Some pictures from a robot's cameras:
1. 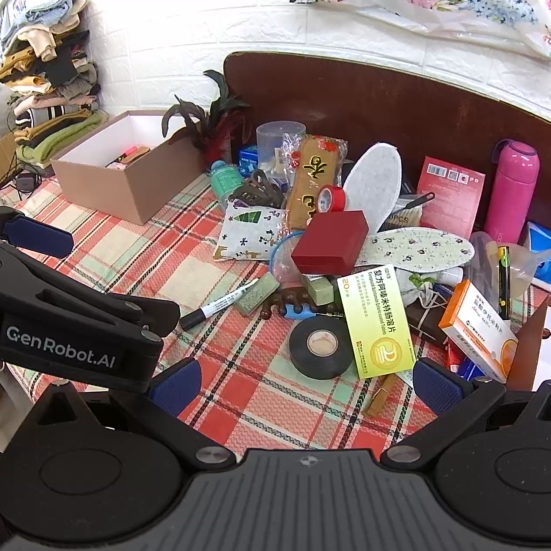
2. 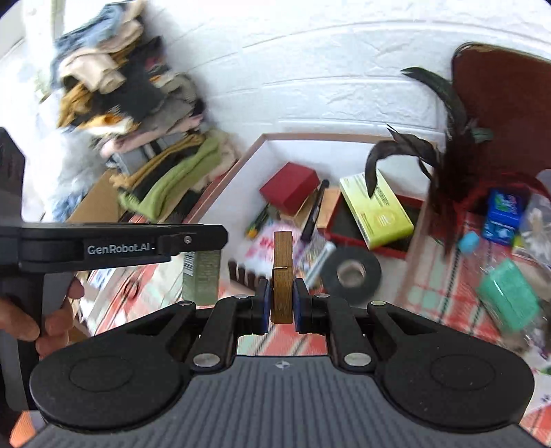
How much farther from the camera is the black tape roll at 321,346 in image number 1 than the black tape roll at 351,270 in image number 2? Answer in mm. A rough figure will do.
59 millimetres.
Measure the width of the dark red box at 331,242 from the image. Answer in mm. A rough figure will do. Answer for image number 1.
76 millimetres.
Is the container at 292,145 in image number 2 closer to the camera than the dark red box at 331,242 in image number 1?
No.
